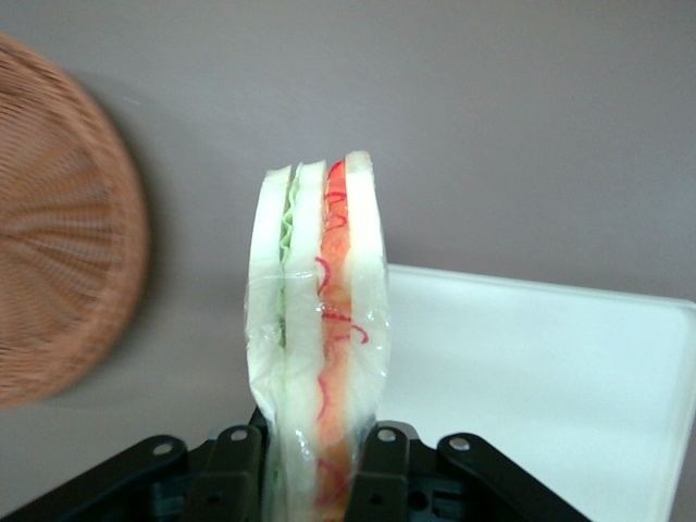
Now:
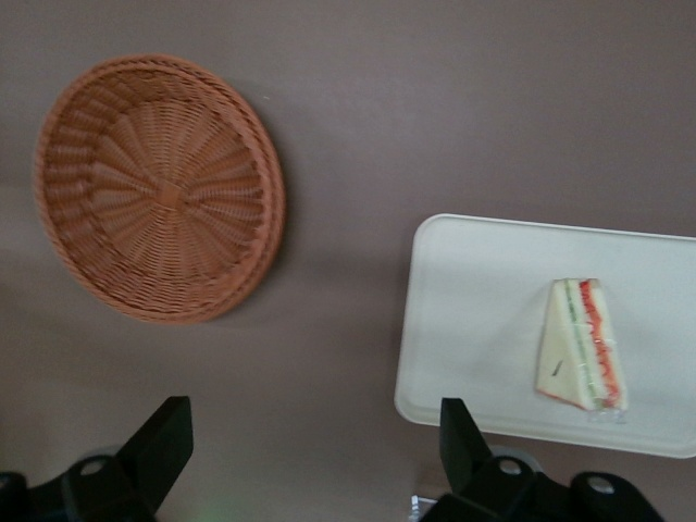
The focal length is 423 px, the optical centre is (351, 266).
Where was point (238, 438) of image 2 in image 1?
out of view
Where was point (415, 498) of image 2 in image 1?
out of view
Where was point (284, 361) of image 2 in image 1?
hidden
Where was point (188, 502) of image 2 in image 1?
out of view
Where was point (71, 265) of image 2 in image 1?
out of view
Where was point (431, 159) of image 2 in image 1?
hidden
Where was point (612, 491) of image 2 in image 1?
on the gripper
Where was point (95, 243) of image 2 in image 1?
out of view
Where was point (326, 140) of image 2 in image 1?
[212, 161]
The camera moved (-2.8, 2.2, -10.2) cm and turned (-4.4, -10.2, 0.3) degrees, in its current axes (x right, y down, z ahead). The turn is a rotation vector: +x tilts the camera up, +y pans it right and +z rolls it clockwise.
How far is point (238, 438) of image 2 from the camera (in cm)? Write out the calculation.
Match in image 1: out of view, so can't triangulate
Estimated depth: about 57.9 cm
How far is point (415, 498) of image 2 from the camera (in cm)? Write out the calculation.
Match in image 1: out of view, so can't triangulate
Estimated depth: about 56.4 cm
